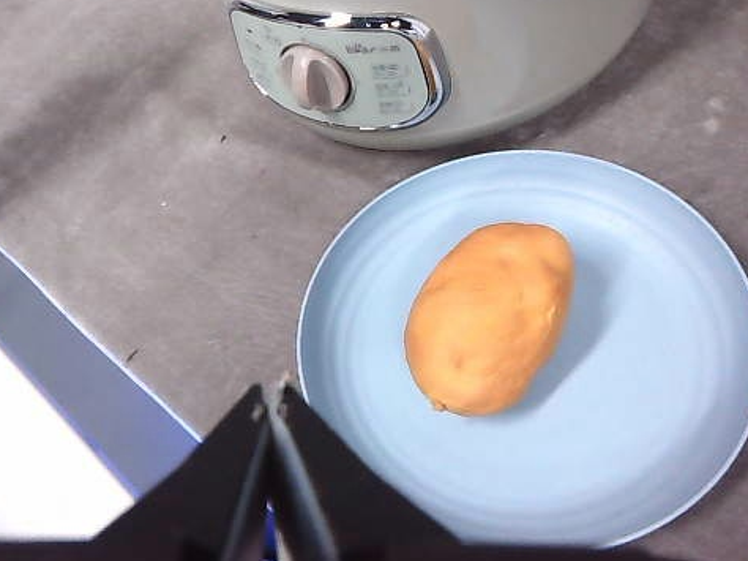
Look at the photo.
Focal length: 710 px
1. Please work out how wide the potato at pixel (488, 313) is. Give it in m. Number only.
0.061
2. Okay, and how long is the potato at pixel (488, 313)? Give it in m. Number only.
0.088
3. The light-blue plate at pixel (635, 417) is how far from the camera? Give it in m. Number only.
0.309
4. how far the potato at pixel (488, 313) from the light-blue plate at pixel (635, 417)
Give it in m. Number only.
0.082
